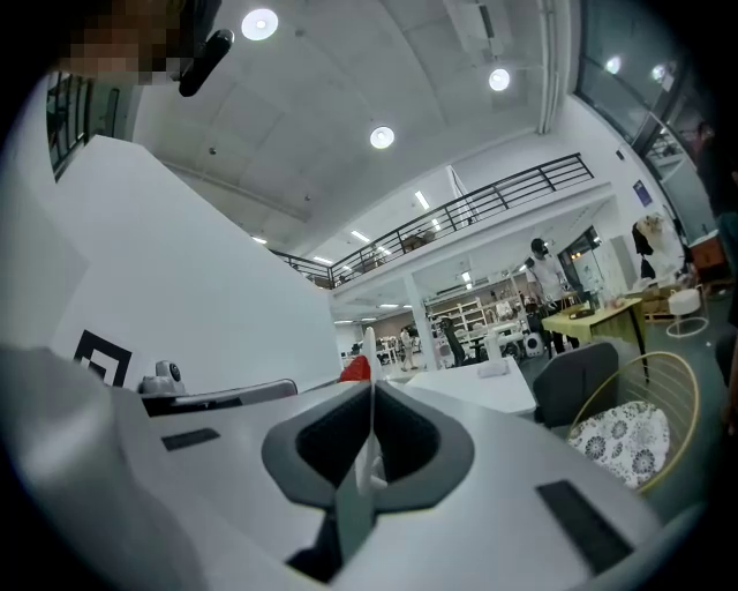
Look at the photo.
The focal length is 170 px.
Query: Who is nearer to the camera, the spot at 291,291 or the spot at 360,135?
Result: the spot at 291,291
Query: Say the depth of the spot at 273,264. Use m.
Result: 2.1 metres
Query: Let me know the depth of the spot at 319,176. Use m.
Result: 4.5 metres
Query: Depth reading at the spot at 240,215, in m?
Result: 4.9 metres
